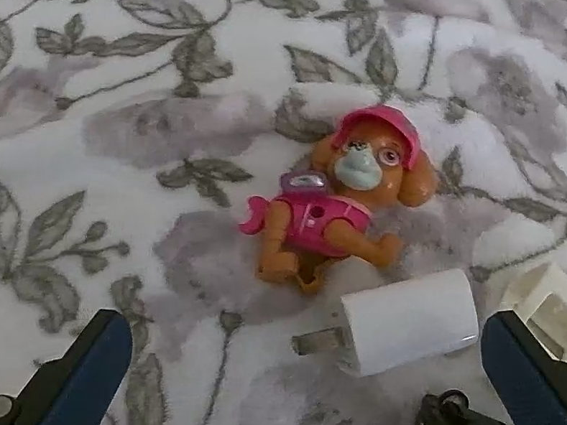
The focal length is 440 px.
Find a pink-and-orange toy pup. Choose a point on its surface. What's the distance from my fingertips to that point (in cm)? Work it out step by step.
Where the fingertips would meet: pixel (302, 306), depth ≈ 13.1 cm
Pink-and-orange toy pup: pixel (371, 166), depth ≈ 15.4 cm
Ahead = object depth - fingertip depth = 15.4 - 13.1 = 2.3 cm
Right of the fingertips ≈ 2.4 cm
Down from the fingertips ≈ -4.4 cm
Distance = √(ahead² + right² + down²) = √(2.3² + 2.4² + (-4.4)²) = 5.5 cm
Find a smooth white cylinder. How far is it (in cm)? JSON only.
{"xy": [415, 319], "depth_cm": 12.9}
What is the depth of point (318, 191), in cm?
15.7
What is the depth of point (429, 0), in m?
0.230
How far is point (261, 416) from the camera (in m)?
0.150
